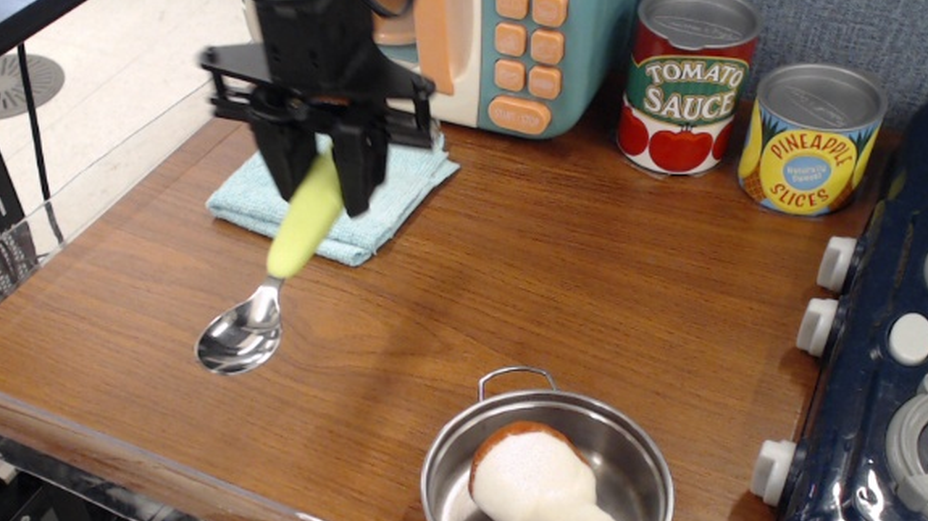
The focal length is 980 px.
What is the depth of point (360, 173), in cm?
41.2
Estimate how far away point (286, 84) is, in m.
0.390
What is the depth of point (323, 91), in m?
0.386
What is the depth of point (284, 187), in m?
0.436
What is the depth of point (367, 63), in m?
0.396
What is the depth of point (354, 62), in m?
0.397
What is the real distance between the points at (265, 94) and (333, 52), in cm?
4.4
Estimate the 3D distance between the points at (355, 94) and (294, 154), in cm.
5.4
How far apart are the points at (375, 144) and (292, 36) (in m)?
0.056
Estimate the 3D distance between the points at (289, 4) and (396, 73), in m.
0.056
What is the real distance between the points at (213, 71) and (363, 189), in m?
0.078
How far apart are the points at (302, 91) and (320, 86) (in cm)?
0.8
